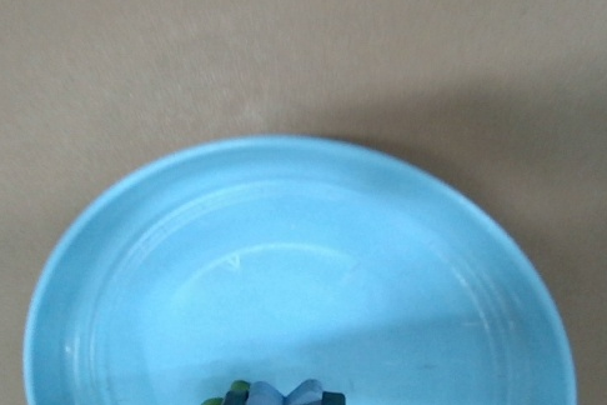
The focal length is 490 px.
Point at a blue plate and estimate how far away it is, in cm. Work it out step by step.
Position in the image: (280, 261)
Opposite edges: (36, 292), (565, 340)
Size in pixels = √((565 − 36)² + (340 − 292)²) = 531 px
Real size ≈ 17.9 cm
Depth = focal length × real size ÷ size in pixels = 490 × 17.9 ÷ 531 = 16.5 cm
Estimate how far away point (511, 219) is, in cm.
17.2
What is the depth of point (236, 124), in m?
0.174
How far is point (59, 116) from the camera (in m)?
0.180
